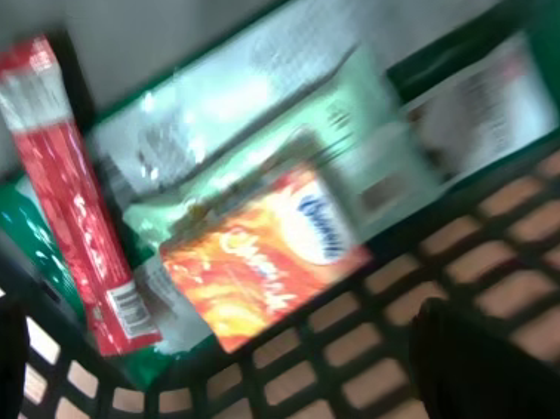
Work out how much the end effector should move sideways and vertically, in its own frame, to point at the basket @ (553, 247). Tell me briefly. Shift 15.0 cm right and 6.1 cm down.
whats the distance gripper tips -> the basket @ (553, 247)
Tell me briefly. Close to 19.2 cm.
